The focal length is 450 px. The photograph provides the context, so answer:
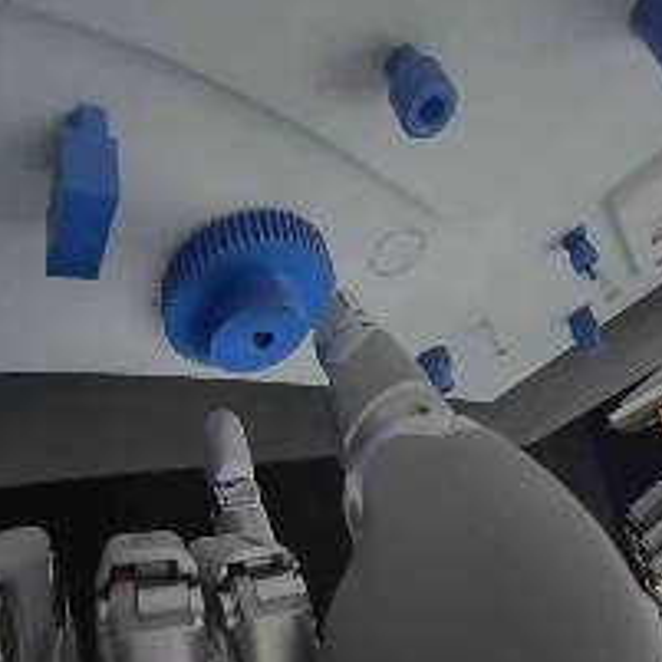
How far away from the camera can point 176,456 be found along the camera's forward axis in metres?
0.258

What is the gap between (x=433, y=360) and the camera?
0.253 metres

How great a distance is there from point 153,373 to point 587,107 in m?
0.178

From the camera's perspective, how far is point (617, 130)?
0.491 ft

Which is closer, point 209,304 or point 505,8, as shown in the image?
point 505,8

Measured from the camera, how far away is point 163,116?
10.2 centimetres

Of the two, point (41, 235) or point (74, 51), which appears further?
point (41, 235)

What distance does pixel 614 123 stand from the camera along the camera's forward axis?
0.134 meters

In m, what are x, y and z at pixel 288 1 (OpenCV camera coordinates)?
(-0.008, -0.051, 0.080)

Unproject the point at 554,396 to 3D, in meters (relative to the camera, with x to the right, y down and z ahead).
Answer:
(0.271, 0.053, 0.495)

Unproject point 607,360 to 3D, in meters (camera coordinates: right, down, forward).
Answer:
(0.313, 0.011, 0.448)

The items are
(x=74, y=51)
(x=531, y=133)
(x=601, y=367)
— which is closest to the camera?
(x=74, y=51)

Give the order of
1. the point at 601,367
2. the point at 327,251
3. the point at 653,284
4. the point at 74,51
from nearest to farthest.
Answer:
the point at 74,51 → the point at 327,251 → the point at 653,284 → the point at 601,367

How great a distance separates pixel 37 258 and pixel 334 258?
0.099m

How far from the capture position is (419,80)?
89mm

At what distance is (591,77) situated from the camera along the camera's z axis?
115 mm

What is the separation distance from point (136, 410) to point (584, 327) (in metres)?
0.281

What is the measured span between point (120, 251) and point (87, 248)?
0.133ft

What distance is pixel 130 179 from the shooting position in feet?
0.361

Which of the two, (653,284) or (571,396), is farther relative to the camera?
(571,396)

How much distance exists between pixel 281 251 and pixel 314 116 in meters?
0.041

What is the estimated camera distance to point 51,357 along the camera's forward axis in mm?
144
